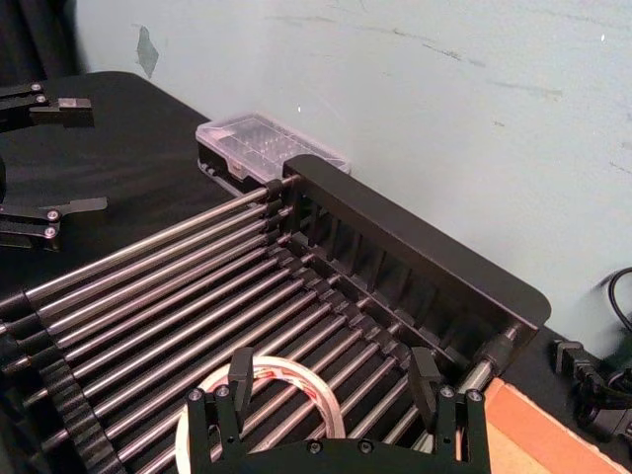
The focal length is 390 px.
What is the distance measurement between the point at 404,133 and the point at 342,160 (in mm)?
81

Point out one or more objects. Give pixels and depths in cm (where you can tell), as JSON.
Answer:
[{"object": "white tape", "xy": [296, 374], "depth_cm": 24.6}, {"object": "black box", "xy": [415, 246], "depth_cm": 25.4}, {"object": "clear plastic case", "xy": [273, 143]}]

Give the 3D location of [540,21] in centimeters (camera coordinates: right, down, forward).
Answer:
(14.0, -13.9, 24.2)

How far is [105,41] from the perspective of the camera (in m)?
0.72

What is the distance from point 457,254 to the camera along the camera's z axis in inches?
9.97

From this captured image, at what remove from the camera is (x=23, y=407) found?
0.22m

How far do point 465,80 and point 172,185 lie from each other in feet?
1.02

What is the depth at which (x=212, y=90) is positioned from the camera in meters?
0.54

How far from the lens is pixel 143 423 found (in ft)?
0.76

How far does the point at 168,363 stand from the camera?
0.832ft

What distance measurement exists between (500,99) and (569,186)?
0.258ft

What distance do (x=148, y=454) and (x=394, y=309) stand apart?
18.7 centimetres

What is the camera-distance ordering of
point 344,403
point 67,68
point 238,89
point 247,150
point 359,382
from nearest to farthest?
point 344,403
point 359,382
point 247,150
point 238,89
point 67,68

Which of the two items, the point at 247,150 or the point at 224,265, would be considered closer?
the point at 224,265

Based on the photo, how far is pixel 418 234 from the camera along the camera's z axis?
0.26m

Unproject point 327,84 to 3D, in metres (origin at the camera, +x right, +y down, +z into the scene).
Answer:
(0.009, -0.159, 0.388)

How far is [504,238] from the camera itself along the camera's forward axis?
32.3cm

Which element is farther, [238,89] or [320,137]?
[238,89]
